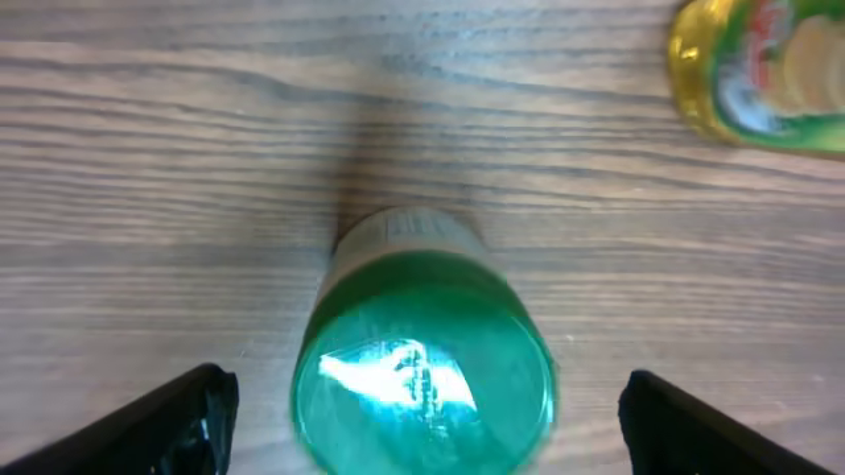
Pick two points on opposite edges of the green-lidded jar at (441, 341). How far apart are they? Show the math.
True size ≈ 5.6 cm
Endpoints: (304, 341), (541, 341)
Size in the image = 541 - 304 = 237 px
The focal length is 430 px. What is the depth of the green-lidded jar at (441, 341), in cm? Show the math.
Distance from the camera = focal length · true size / size in the image = 430 · 5.6 / 237 = 10.2 cm
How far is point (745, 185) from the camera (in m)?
0.183
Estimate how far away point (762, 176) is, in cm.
18.2
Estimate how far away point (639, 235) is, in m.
0.186
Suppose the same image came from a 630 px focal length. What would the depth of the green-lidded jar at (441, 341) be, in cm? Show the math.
Distance from the camera = focal length · true size / size in the image = 630 · 5.6 / 237 = 14.9 cm
